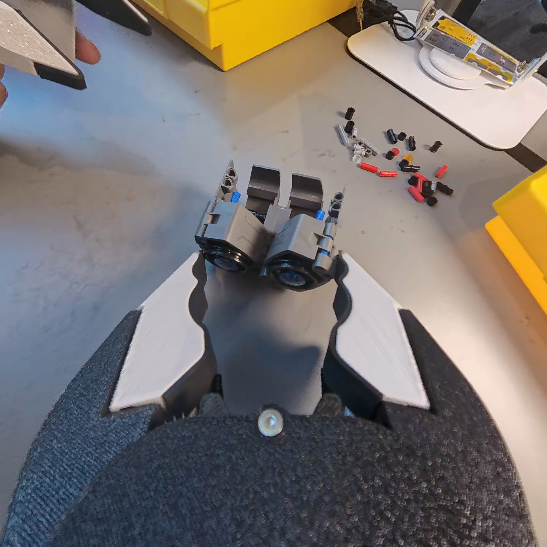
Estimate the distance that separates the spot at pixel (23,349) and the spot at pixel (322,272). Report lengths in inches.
7.0 inches.
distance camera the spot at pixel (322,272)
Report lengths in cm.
12.1 centimetres.
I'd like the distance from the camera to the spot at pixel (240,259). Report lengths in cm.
13.2 centimetres.
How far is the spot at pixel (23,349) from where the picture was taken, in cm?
13.4 centimetres.
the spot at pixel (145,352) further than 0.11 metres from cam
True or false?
False.
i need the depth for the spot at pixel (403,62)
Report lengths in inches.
10.7 inches.
